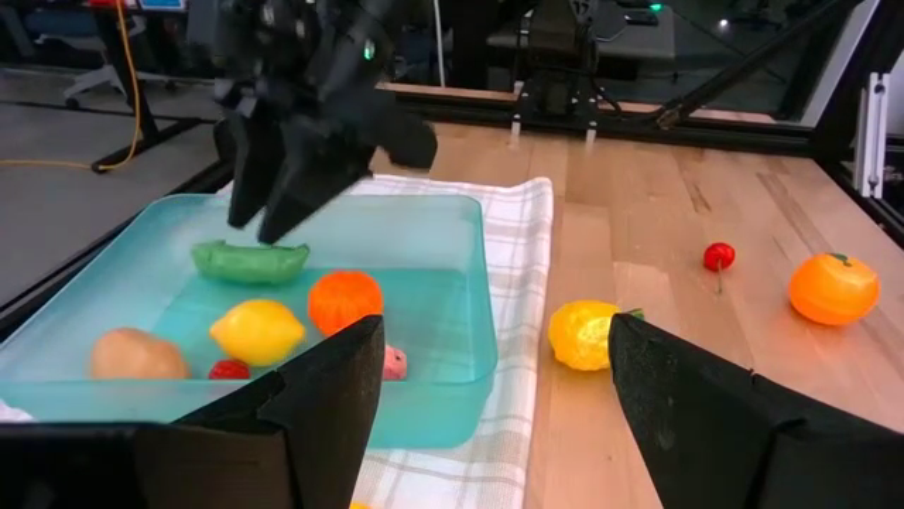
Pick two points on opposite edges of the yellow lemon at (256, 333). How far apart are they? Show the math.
Actual size: about 4.4 cm
Edge pixels: (232, 355), (287, 307)
Size in pixels = sqrt((287 - 232)^2 + (355 - 307)^2) = 73 px
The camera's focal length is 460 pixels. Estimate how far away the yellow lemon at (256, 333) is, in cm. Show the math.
Distance = focal length * actual size / size in pixels = 460 * 4.4 / 73 = 27.7 cm
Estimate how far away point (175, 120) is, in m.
2.781
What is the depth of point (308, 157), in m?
0.269
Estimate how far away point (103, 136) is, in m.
2.600
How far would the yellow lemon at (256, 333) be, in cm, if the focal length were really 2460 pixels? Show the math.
Distance = focal length * actual size / size in pixels = 2460 * 4.4 / 73 = 148.3 cm
